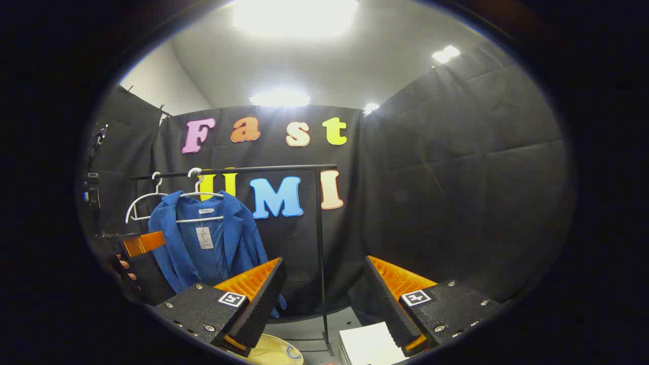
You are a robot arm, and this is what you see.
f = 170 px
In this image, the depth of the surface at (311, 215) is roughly 108.7 cm.
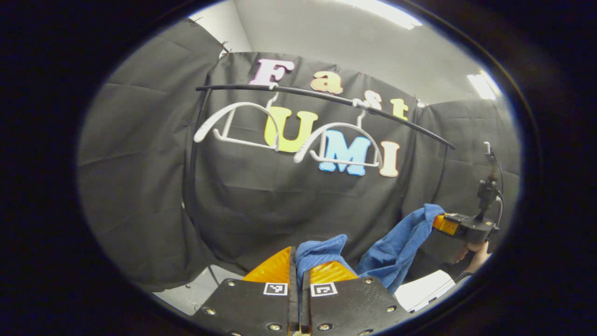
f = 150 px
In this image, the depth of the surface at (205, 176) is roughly 82.9 cm.
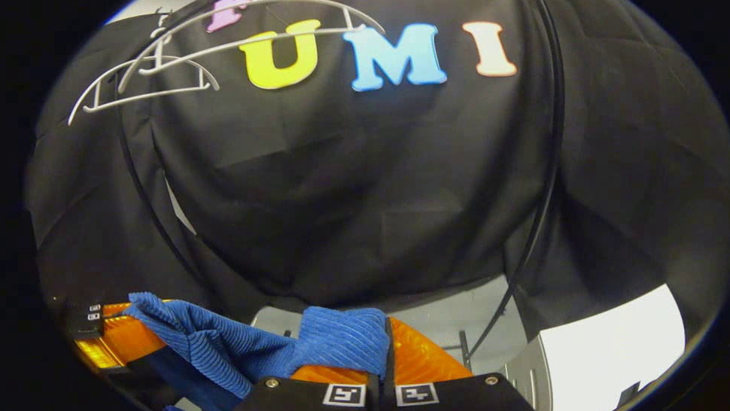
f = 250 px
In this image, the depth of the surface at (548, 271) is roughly 83.7 cm.
